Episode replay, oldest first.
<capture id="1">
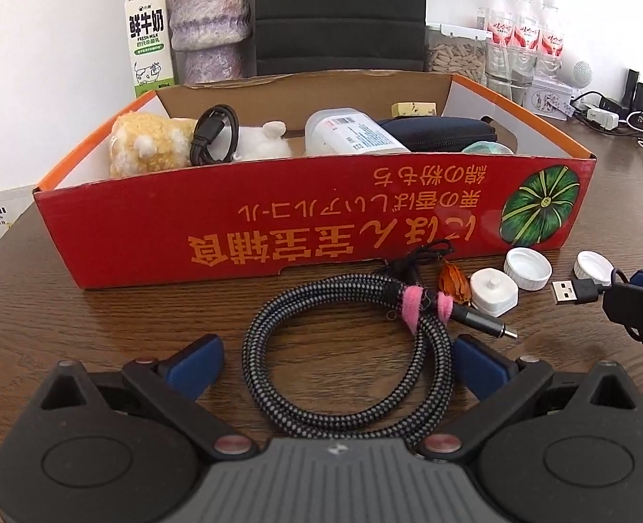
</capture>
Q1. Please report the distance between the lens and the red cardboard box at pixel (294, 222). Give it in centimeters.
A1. It's 17.5 cm away.

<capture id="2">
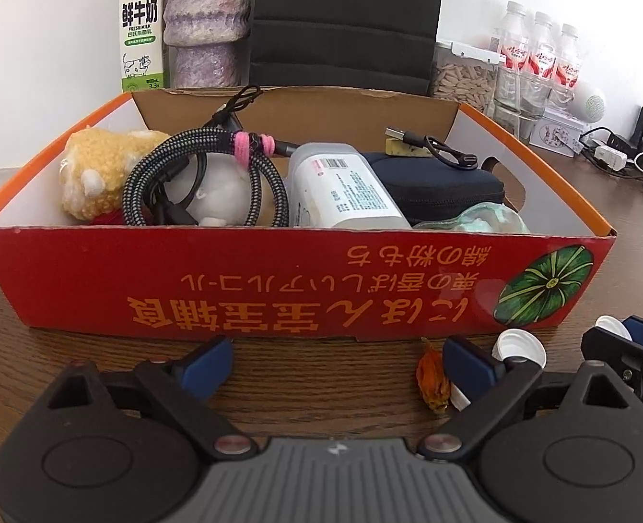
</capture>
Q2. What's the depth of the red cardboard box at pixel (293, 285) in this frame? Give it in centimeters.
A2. Roughly 14.0 cm.

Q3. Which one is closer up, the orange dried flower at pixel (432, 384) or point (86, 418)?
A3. Point (86, 418) is closer to the camera.

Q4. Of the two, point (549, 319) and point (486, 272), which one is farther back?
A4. Point (549, 319) is deeper.

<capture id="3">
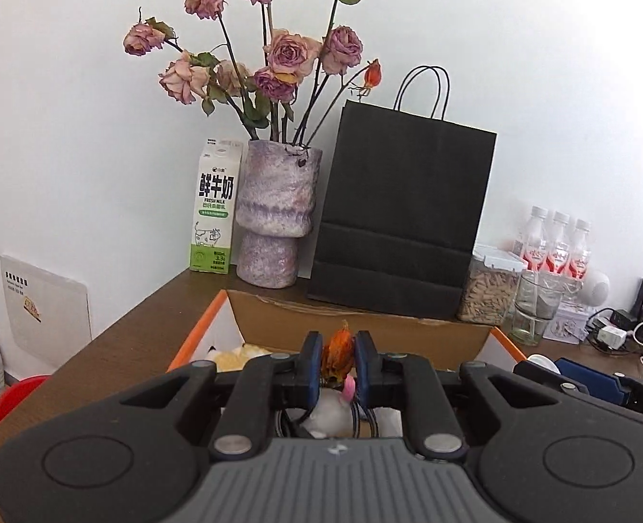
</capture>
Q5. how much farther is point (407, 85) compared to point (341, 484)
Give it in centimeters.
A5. About 53.8 cm.

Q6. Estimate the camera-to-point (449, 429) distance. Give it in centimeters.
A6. I'd estimate 6.2 cm.

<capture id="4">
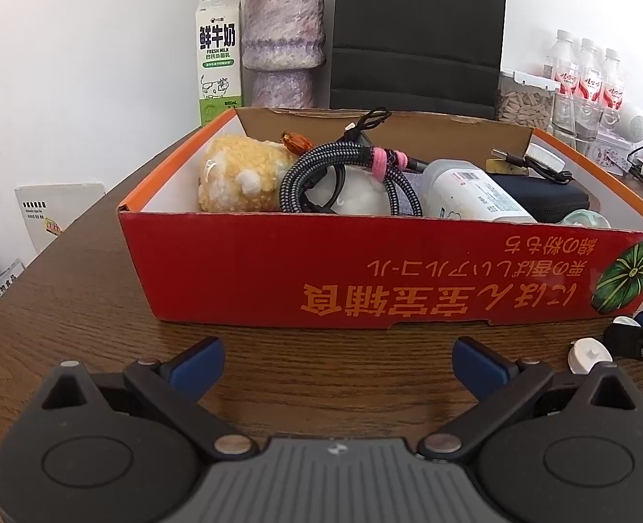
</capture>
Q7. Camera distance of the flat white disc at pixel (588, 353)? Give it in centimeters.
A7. Estimated at 15.5 cm.

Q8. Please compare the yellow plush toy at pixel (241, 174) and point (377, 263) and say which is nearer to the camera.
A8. That would be point (377, 263).

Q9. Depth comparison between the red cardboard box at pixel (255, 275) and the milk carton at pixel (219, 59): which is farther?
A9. The farther one is the milk carton.

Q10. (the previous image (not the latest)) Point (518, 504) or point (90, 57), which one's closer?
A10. Point (518, 504) is nearer the lens.

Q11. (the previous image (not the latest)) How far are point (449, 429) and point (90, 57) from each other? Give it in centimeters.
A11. Around 97.1 cm.

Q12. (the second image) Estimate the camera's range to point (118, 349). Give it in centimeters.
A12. Maybe 15.8 cm.

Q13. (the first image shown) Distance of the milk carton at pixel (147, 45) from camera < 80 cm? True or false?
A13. true

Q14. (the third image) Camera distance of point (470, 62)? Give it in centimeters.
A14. That's 57.4 cm.

